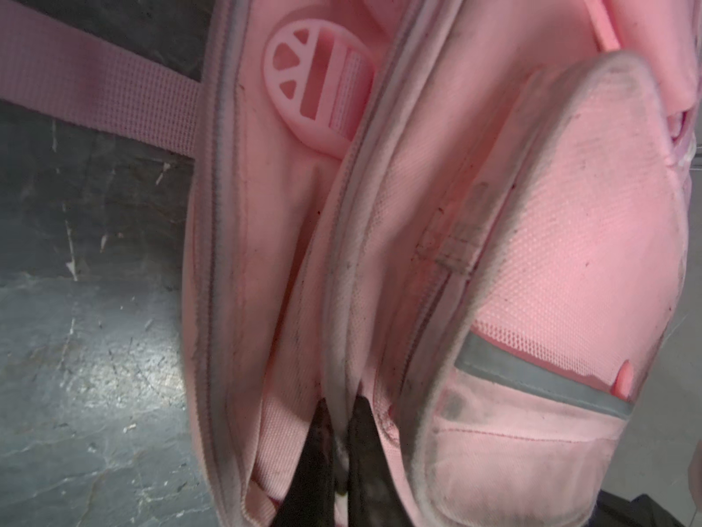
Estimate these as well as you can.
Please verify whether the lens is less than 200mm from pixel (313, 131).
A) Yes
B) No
A
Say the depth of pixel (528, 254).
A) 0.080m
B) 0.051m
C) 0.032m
A
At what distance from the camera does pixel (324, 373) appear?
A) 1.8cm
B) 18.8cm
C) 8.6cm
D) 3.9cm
C
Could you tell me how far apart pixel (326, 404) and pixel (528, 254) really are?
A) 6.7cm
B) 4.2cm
A
